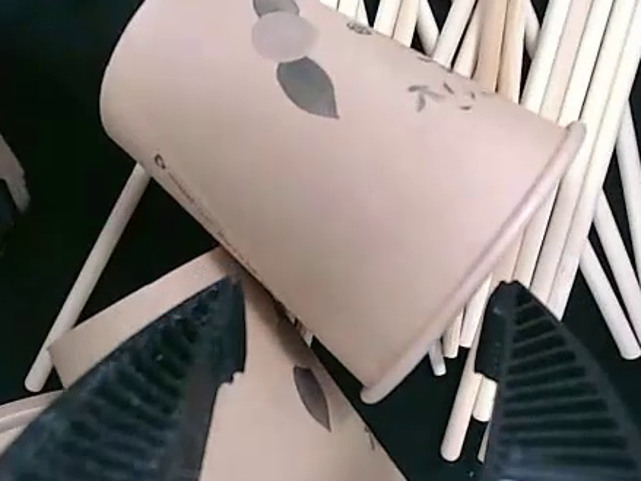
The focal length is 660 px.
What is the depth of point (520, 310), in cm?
11.7
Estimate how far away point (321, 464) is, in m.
0.141
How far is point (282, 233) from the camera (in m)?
0.129
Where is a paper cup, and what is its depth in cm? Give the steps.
Location: (326, 164)
Edge pixels: (142, 4), (489, 274)
Size in the image = √((489 − 142)² + (274 − 4)²) = 440 px
Actual size ≈ 8.8 cm
Distance = focal length × actual size / size in the image = 660 × 8.8 / 440 = 13.2 cm
